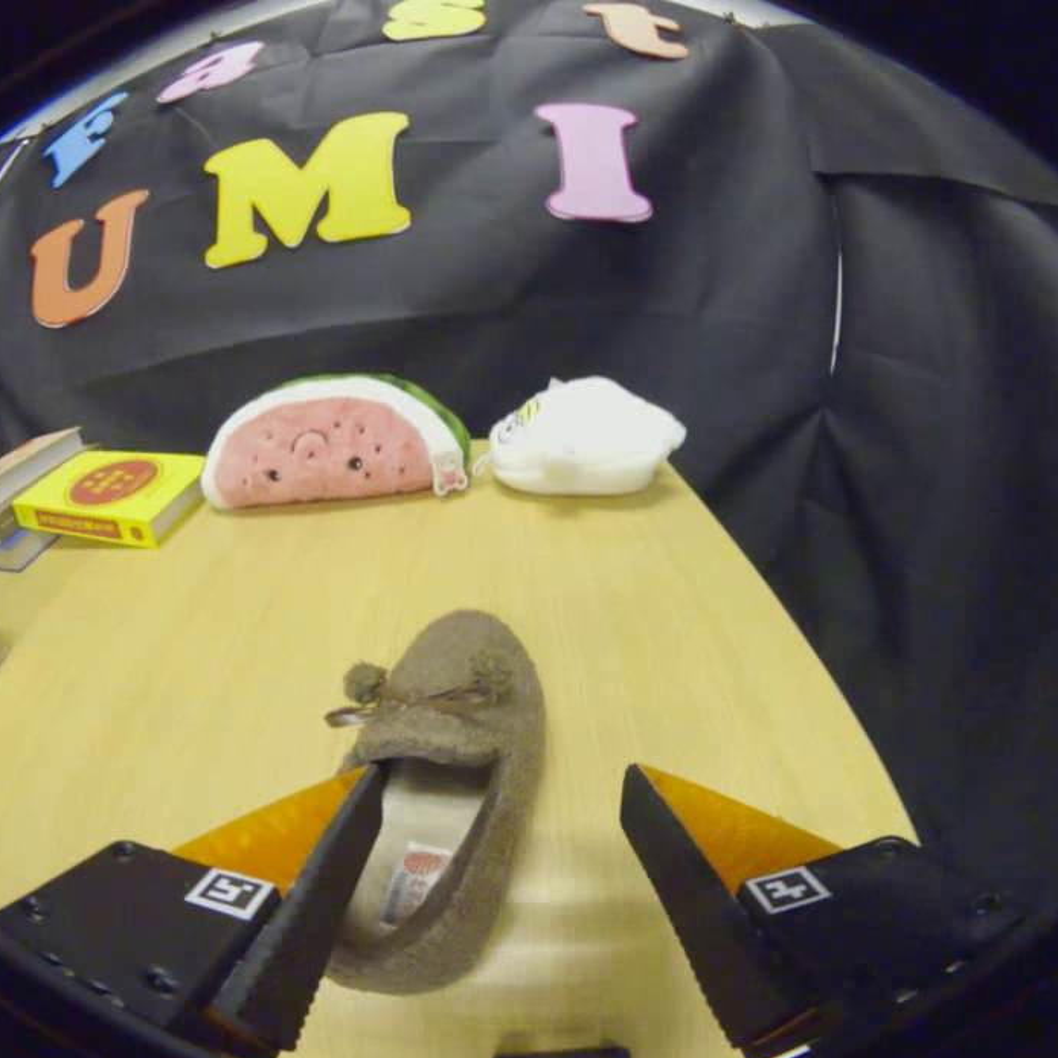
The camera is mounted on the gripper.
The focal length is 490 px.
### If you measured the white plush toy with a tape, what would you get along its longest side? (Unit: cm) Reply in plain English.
My estimate is 20.4 centimeters.

